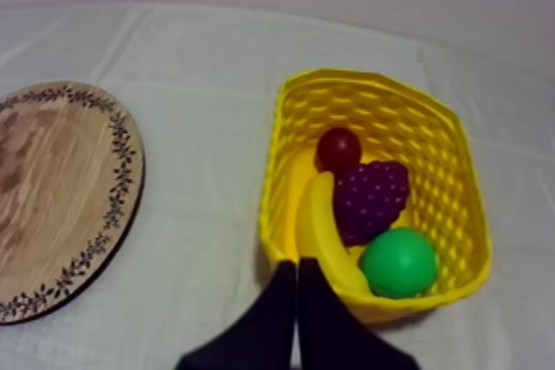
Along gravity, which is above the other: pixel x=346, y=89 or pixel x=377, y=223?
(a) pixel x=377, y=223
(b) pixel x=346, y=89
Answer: b
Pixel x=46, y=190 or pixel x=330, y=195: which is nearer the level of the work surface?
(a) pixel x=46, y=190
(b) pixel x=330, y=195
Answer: a
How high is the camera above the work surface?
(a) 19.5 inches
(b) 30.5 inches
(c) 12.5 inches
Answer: c
